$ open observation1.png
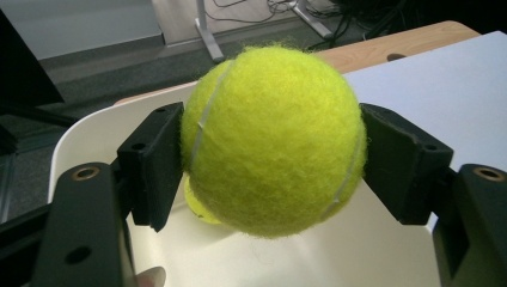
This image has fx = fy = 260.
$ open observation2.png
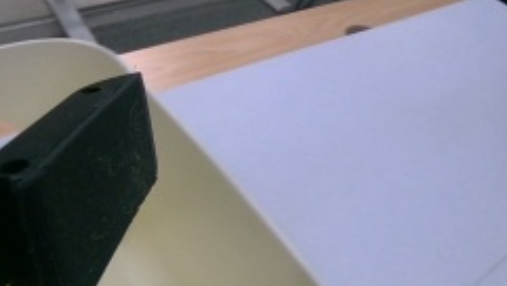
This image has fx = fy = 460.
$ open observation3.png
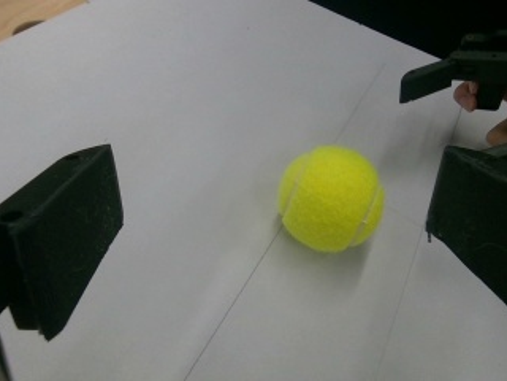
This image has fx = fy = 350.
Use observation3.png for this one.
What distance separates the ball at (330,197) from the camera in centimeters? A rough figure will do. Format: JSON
{"answer_cm": 19}
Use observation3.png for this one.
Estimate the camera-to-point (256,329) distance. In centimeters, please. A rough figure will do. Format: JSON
{"answer_cm": 20}
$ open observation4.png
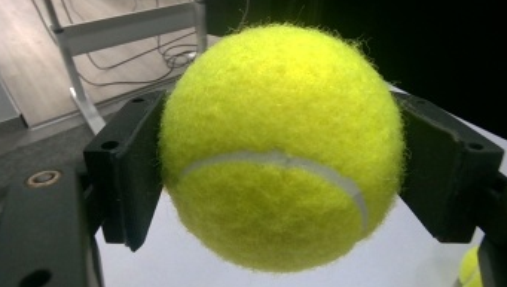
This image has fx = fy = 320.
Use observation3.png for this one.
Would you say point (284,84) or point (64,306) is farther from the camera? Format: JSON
{"answer": "point (284,84)"}
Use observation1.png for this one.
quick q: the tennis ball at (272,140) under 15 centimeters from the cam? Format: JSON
{"answer": true}
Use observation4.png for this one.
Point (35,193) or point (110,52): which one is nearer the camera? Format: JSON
{"answer": "point (35,193)"}
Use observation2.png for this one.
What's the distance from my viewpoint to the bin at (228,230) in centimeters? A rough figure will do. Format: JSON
{"answer_cm": 19}
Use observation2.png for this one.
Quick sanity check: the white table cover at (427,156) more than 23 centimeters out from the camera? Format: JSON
{"answer": true}
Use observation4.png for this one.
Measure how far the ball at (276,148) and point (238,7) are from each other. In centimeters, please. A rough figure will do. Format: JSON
{"answer_cm": 208}
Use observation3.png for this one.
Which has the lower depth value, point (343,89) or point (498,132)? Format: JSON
{"answer": "point (498,132)"}
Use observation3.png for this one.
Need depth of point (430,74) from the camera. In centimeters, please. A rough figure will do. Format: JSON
{"answer_cm": 26}
